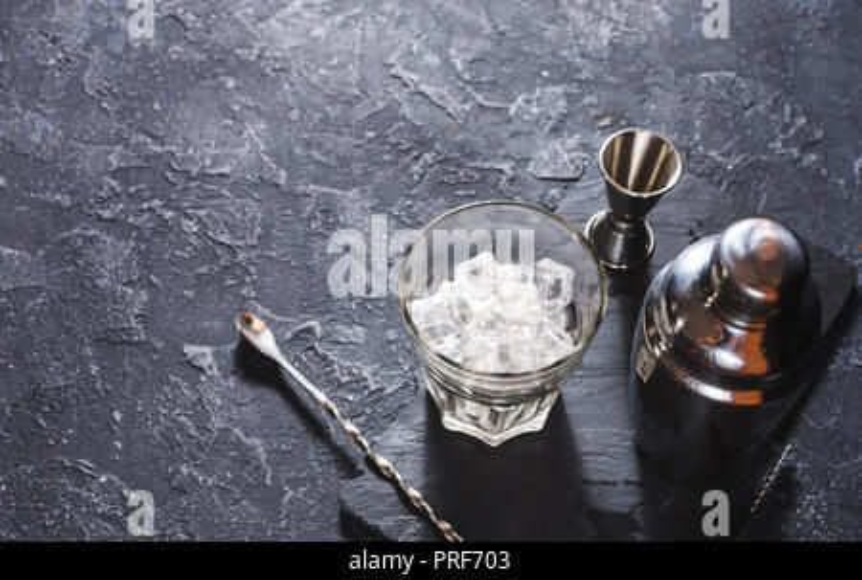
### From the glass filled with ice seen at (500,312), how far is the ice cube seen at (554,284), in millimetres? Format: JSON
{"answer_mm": 33}

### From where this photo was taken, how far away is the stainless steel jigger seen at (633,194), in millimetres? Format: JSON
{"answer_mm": 723}

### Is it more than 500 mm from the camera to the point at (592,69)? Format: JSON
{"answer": true}

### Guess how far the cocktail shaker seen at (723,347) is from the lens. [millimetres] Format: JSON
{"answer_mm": 651}

